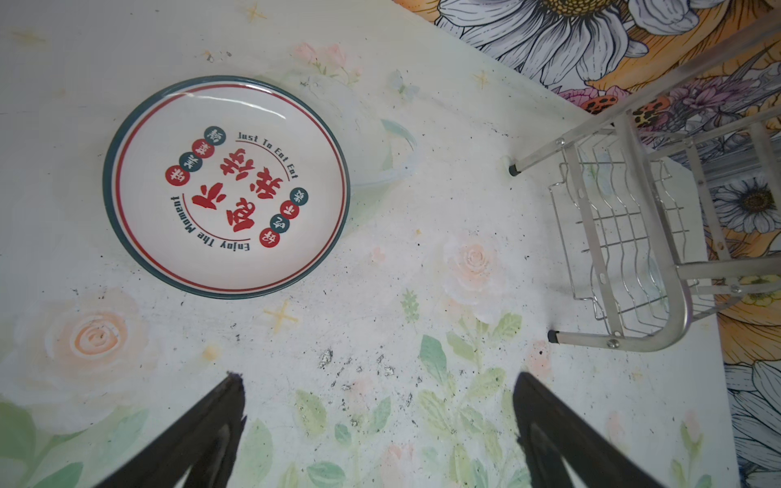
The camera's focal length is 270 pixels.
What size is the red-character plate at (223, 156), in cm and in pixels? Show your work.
Physical span ≈ 19.7 cm
Opposite edges: (226, 76), (226, 297)
Apparent span = 297 - 76 = 221 px
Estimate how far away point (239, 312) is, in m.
0.258
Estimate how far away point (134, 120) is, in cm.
23.3
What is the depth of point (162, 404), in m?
0.225
